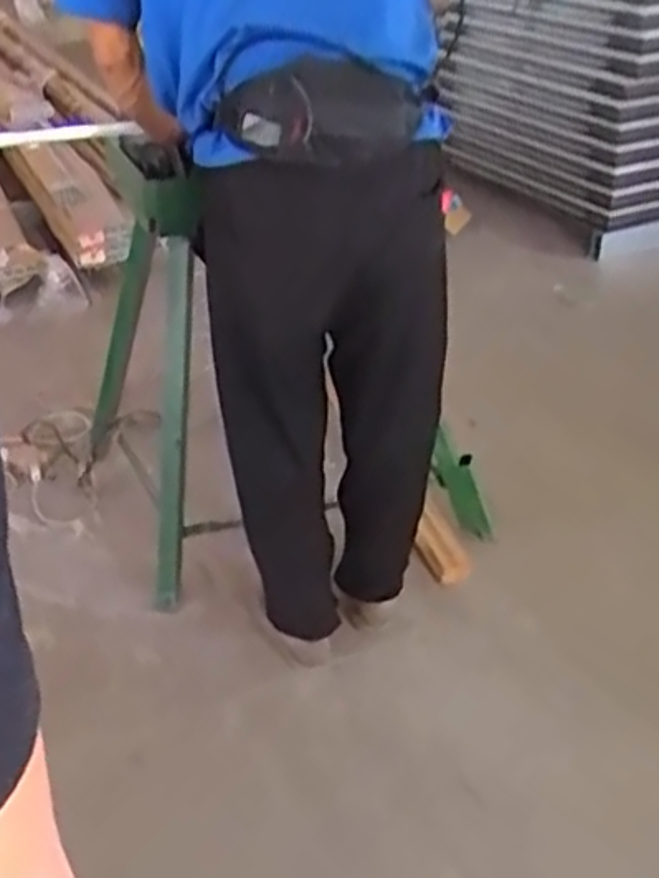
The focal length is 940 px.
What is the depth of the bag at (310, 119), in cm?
117.6
